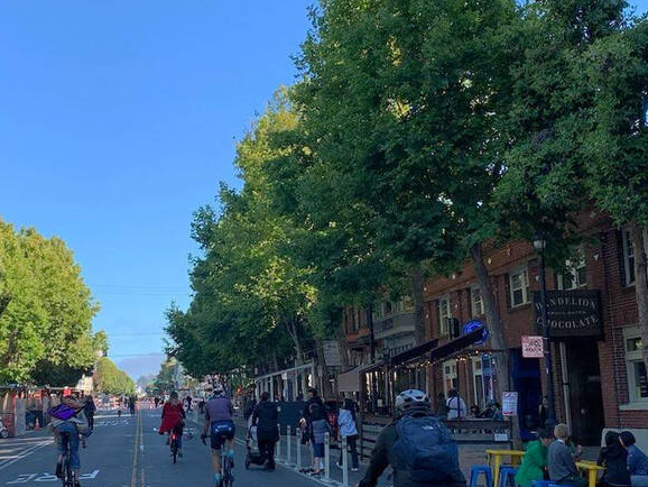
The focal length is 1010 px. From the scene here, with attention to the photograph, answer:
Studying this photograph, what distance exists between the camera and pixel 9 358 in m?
65.2

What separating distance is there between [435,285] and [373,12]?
20.2 metres

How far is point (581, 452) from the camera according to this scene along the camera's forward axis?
737 inches

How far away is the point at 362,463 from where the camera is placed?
26410 millimetres

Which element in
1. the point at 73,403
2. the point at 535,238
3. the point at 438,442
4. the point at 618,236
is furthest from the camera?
the point at 618,236

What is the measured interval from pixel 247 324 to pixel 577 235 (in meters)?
29.0

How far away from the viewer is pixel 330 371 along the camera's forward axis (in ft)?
189

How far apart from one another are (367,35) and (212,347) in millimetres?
40056

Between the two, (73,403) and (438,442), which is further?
(73,403)

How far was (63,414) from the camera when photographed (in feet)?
56.7

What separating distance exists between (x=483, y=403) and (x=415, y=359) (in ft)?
9.57

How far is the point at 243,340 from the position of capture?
201 ft

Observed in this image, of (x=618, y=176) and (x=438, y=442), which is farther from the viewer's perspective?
(x=618, y=176)

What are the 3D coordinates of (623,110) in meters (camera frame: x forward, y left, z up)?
(20.38, -5.71, 2.56)

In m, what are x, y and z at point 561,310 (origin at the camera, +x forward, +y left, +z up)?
(29.41, -6.56, -1.87)

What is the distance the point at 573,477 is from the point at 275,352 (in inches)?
1953

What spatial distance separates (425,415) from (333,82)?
2128 centimetres

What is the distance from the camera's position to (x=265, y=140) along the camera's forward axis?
4850cm

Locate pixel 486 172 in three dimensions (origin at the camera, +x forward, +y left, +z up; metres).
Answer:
(25.06, -3.85, 1.72)

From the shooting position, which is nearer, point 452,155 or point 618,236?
point 452,155

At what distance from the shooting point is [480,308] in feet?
133

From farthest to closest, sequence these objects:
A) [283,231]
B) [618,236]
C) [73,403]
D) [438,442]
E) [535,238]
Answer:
1. [283,231]
2. [618,236]
3. [535,238]
4. [73,403]
5. [438,442]

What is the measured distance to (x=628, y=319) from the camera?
28799 millimetres
